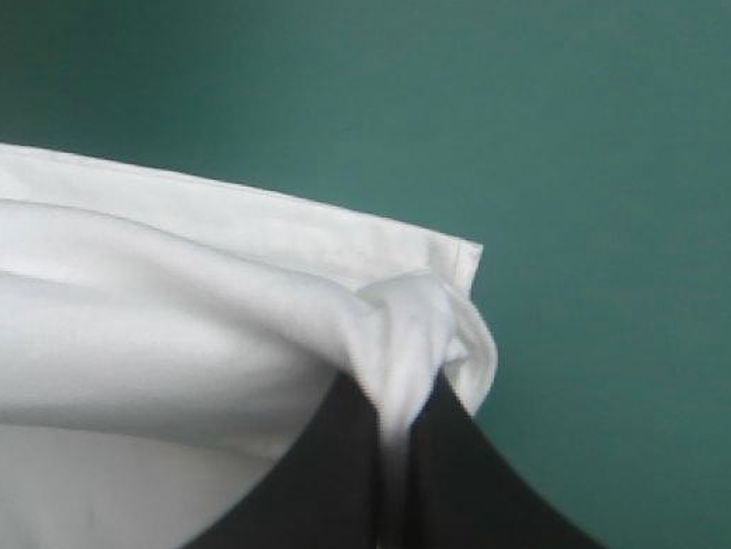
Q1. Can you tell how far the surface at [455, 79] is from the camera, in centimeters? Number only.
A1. 24.8

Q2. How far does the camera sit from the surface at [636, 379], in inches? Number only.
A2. 9.5

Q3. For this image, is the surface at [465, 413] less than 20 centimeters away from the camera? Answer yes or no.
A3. Yes.

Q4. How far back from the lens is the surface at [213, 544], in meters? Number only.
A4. 0.068

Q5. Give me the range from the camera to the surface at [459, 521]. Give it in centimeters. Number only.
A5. 7.3

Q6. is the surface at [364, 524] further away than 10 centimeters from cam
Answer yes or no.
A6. No.

